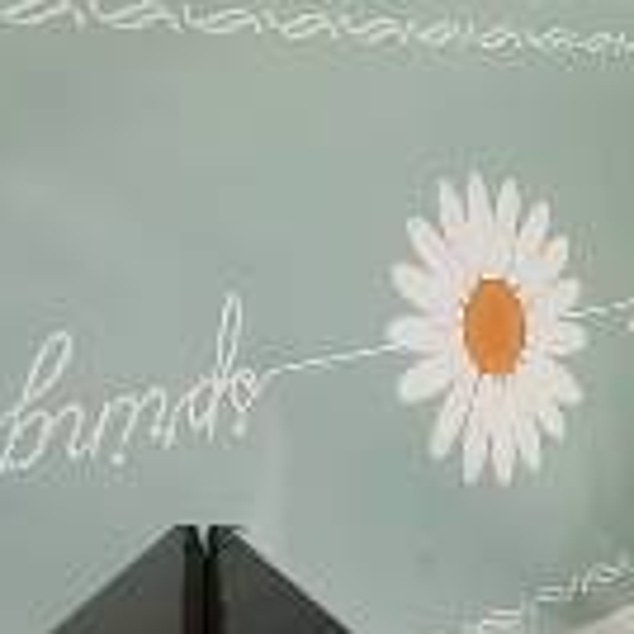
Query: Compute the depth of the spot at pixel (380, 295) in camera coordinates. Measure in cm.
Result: 41.2 cm
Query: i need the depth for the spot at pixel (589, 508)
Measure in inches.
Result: 19.3 in
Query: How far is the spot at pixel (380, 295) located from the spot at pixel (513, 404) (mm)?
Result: 85 mm
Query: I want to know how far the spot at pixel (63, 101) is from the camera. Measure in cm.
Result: 32.7 cm
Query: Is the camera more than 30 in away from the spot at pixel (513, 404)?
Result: no
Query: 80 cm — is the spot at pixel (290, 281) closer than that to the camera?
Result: yes
